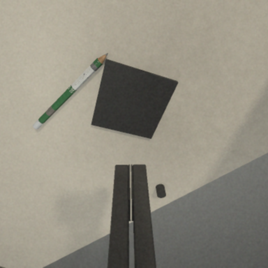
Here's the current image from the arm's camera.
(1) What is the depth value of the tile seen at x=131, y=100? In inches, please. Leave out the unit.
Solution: 8.4
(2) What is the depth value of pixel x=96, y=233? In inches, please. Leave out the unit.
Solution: 16.1
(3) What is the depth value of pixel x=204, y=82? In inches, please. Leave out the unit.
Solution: 8.3
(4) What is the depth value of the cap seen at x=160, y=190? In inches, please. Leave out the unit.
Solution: 12.0
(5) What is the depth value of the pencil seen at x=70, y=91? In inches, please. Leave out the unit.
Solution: 7.9
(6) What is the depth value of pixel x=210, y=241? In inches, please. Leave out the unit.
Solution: 85.5
